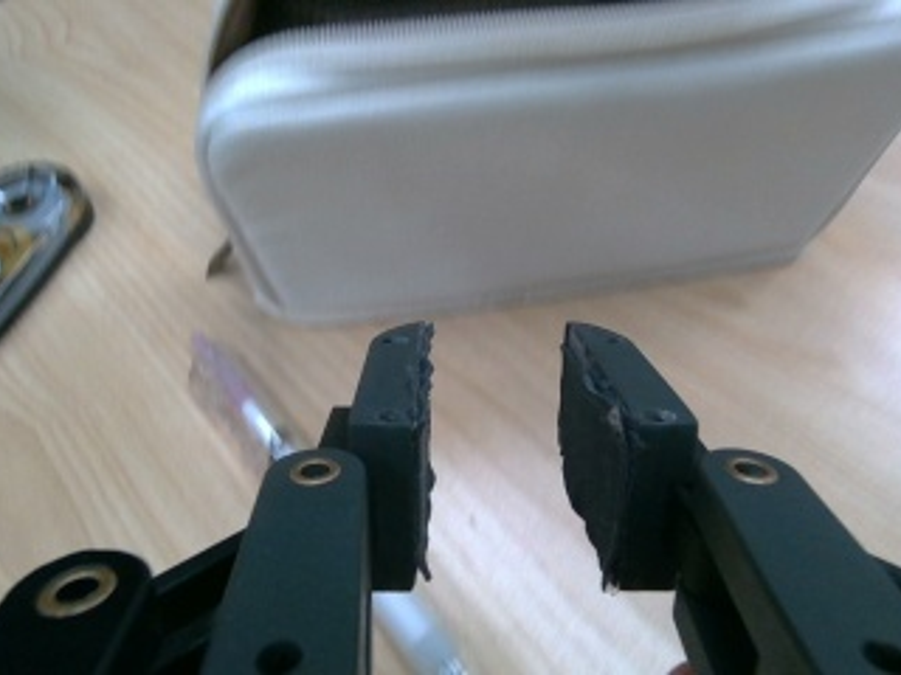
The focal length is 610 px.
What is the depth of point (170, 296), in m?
0.232
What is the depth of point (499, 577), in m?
0.166
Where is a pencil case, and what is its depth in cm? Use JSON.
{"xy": [556, 156], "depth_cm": 16.2}
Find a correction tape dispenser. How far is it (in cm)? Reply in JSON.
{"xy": [1, 254], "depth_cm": 22.9}
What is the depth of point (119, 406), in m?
0.203
